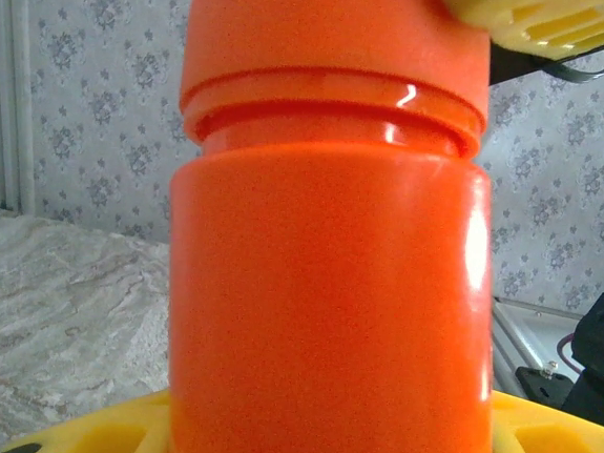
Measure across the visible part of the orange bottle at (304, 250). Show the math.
Real span ≈ 4.5 cm
Opposite edges: (171, 250), (487, 250)
Span in pixels = 487 − 171 = 316 px
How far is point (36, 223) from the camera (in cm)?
56.8
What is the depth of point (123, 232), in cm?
67.5
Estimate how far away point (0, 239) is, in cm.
50.7
